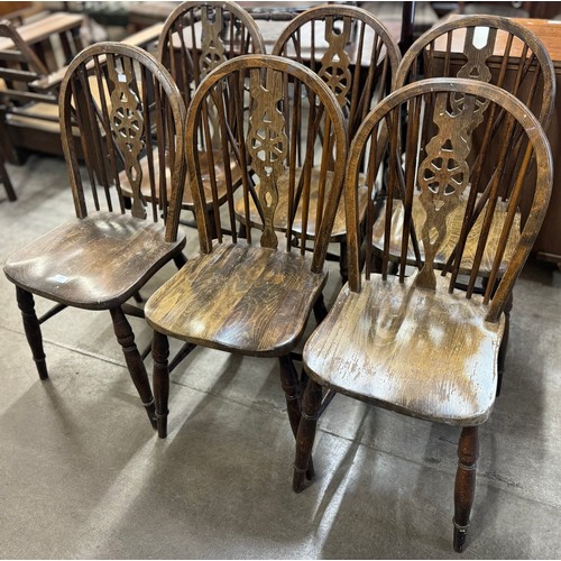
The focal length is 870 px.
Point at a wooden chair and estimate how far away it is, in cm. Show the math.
Position in the image: (425, 307)
Endpoints: (456, 546), (469, 82)
Span in pixels = √((469 - 456)² + (546 - 82)²) = 464 px
Real span ≈ 93.5 cm
Distance from the camera = focal length × real span / span in pixels = 870 × 93.5 / 464 = 175.3 cm
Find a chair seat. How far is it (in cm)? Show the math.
Position in the image: (410, 351)
Endpoints: (315, 331), (495, 369)
Span in pixels = √((495 - 315)² + (369 - 331)²) = 184 px
Real span ≈ 36.7 cm
Distance from the camera = focal length × real span / span in pixels = 870 × 36.7 / 184 = 173.5 cm
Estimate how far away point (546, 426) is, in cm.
209.0
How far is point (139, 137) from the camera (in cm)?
206.6
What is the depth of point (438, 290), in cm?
189.5
